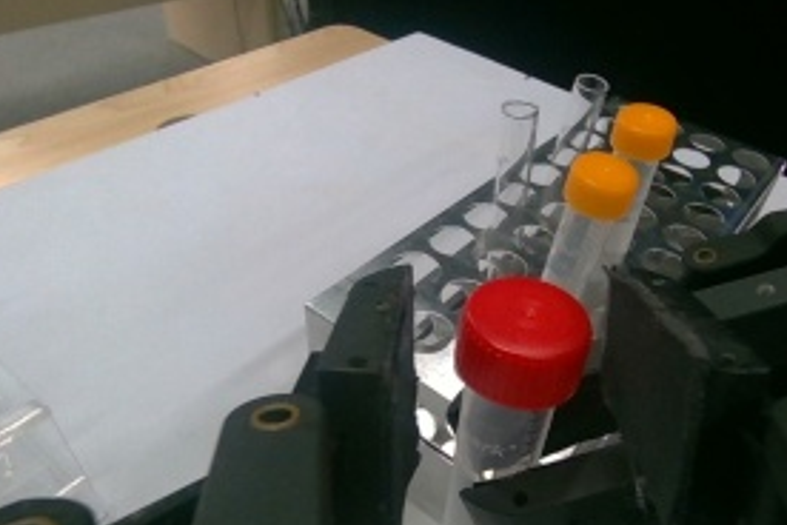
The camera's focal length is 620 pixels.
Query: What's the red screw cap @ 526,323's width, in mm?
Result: Approx. 21 mm.
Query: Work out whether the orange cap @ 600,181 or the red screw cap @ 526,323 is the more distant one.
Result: The orange cap.
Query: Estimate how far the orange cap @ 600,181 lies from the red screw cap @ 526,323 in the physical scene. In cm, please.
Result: Approx. 9.5 cm.
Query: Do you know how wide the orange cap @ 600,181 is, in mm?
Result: Approx. 20 mm.
